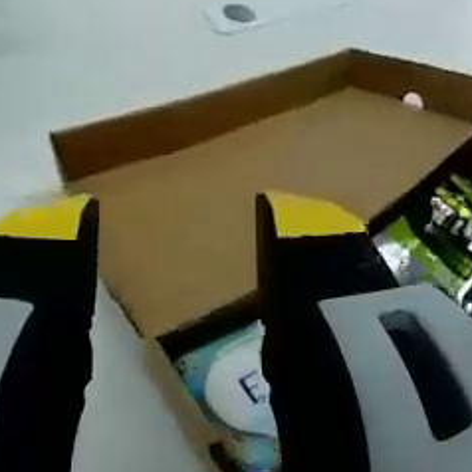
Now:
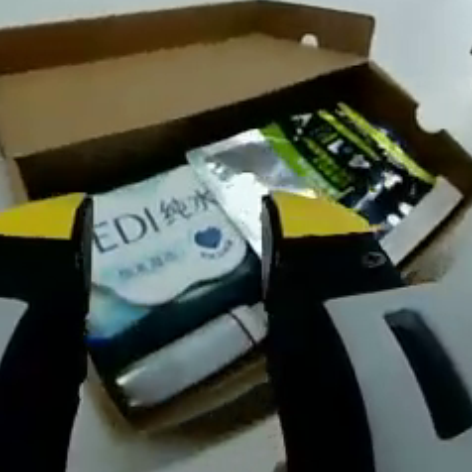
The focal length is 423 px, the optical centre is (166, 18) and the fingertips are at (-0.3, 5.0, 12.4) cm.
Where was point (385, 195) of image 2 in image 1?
out of view
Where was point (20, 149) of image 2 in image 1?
[160, 325]
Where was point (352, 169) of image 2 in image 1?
out of view
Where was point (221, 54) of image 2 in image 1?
[313, 122]
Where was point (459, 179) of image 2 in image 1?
out of view
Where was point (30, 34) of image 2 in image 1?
[107, 129]
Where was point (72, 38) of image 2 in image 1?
[151, 126]
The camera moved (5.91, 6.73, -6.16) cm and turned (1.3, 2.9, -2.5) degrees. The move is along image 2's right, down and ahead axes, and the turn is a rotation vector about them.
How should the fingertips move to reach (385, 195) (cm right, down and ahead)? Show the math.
Same point in image 1: out of view, so can't triangulate
Estimated depth ≈ 24.1 cm
Right of the camera ≈ 15.0 cm
Down from the camera ≈ 12.0 cm
From the fingertips = (right, down, depth) − fingertips = (15.0, 12.0, 24.1) − (-0.3, 5.0, 12.4) = (15.3, 7.0, 11.7) cm
Would closing now pinch that exact spot? no
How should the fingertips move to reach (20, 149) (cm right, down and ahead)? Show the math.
Same point in image 1: (160, 325)
Lens distortion: too large to triangulate
Estimated depth ≈ 20.8 cm
Right of the camera ≈ -7.7 cm
Down from the camera ≈ 7.0 cm
From the fingertips = (right, down, depth) − fingertips = (-7.7, 7.0, 20.8) − (-0.3, 5.0, 12.4) = (-7.4, 2.0, 8.4) cm
Would closing now pinch that exact spot? no
